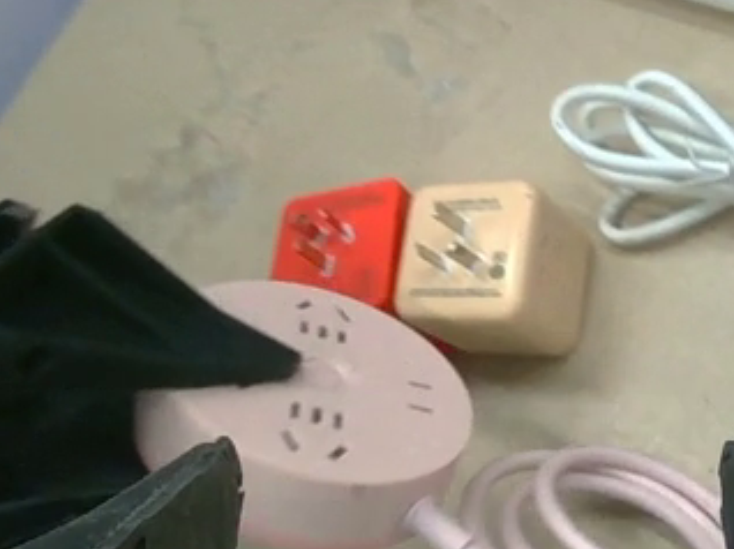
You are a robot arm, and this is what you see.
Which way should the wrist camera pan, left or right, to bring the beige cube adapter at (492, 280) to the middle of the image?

Right

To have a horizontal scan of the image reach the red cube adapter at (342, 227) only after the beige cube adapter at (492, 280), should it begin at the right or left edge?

Right

